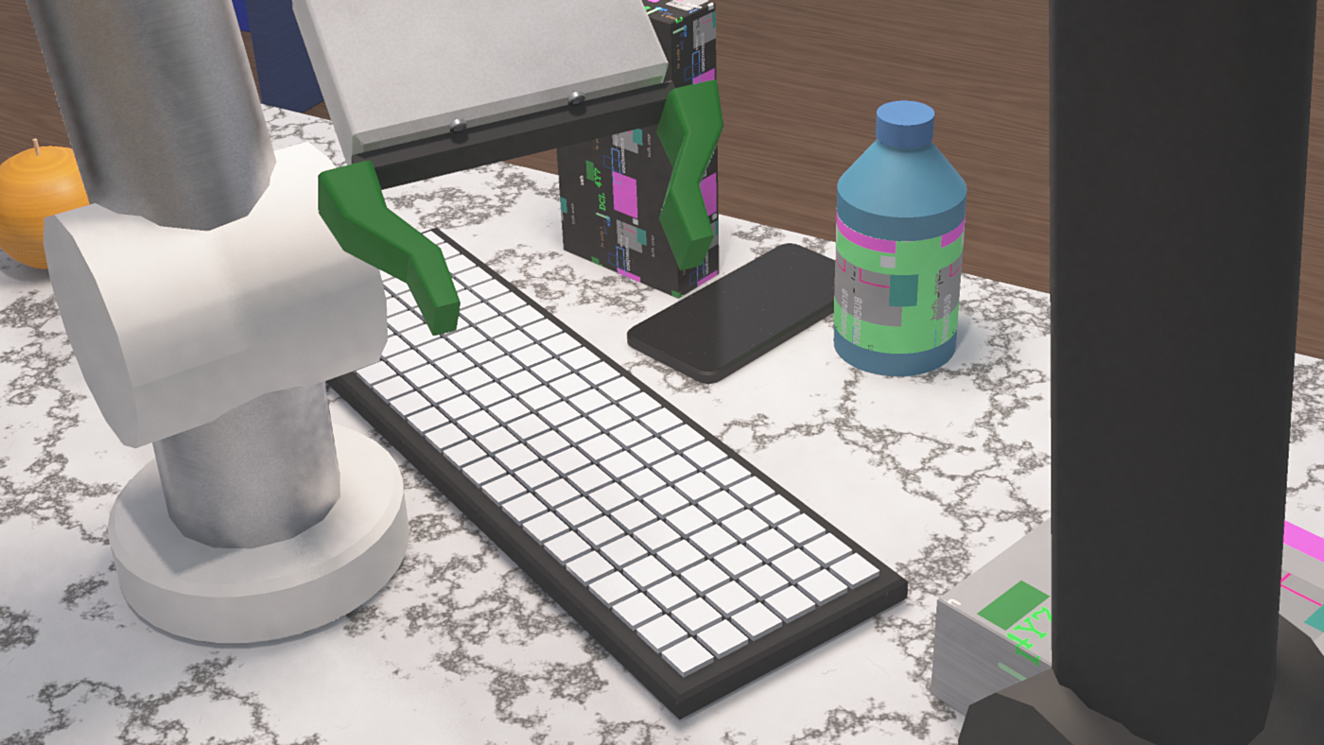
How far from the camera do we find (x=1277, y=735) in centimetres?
52.0

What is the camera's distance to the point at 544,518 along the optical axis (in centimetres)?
85.4

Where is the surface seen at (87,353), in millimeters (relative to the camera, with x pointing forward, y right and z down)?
(778, -251, -8)

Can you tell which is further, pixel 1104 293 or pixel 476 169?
pixel 476 169

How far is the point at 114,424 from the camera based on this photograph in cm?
78.0

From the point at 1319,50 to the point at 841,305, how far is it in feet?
8.16

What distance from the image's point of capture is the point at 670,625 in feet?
2.58

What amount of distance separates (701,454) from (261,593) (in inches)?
9.05

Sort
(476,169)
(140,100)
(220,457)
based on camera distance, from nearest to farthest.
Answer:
(140,100)
(220,457)
(476,169)

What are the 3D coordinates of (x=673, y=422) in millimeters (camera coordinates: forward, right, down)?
(918, 6, 26)

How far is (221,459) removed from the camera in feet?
2.58

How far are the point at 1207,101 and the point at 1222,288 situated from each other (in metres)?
0.05

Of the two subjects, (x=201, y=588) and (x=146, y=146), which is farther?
(x=201, y=588)

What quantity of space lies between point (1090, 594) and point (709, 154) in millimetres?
163

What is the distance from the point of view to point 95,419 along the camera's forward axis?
3.173 feet

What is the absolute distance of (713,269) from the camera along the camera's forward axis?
1.07 metres

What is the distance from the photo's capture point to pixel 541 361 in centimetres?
97.2
